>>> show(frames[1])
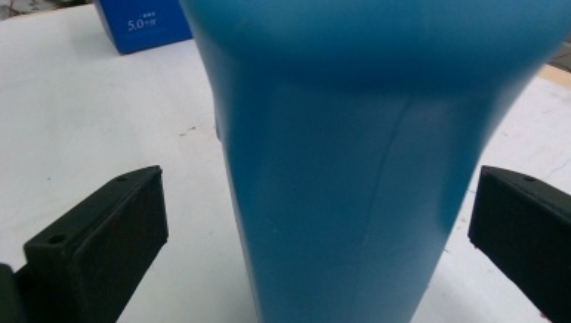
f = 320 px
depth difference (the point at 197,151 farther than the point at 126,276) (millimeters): 179
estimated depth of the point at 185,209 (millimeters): 211
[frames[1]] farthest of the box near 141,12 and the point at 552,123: box near 141,12
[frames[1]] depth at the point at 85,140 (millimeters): 263
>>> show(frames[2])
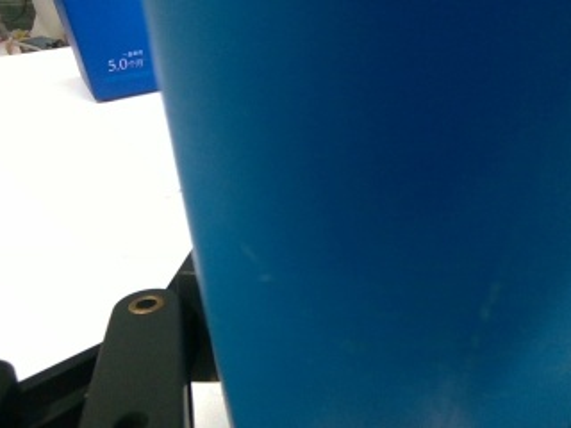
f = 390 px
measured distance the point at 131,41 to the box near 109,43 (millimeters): 18
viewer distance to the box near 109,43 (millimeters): 353
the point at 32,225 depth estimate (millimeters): 230
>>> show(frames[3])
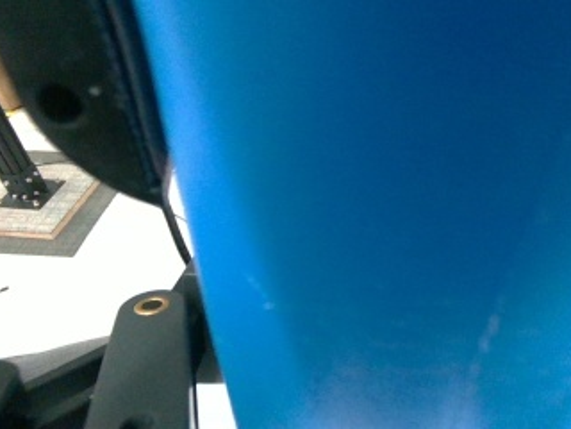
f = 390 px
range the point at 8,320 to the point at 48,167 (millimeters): 814
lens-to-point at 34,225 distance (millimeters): 1449
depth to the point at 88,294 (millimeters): 1217
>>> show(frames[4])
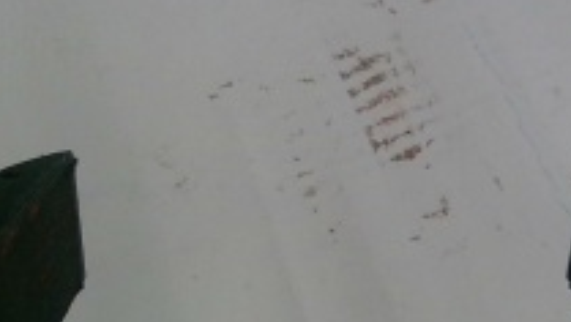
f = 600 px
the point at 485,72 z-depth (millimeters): 325
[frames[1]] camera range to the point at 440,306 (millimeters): 163
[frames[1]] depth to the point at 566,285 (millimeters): 66
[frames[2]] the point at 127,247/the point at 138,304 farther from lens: point at 127,247
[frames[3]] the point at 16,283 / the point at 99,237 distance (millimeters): 271
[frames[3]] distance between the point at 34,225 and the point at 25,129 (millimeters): 863
